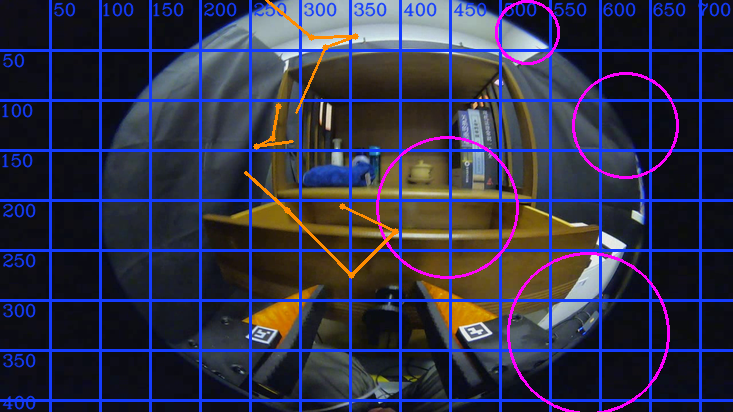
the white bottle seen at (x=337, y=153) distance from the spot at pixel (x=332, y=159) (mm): 34
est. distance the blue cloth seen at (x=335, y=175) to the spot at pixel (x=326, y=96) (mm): 387
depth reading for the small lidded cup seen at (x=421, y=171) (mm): 573
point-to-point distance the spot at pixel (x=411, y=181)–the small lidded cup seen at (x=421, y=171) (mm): 58
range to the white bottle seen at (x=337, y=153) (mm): 647
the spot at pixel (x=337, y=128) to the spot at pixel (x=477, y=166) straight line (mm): 553
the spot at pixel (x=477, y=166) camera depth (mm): 419
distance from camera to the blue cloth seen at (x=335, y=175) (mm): 462
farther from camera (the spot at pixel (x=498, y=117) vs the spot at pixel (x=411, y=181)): spot at pixel (x=411, y=181)
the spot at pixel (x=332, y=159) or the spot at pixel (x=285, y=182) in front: spot at pixel (x=285, y=182)
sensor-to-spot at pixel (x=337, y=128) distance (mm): 683
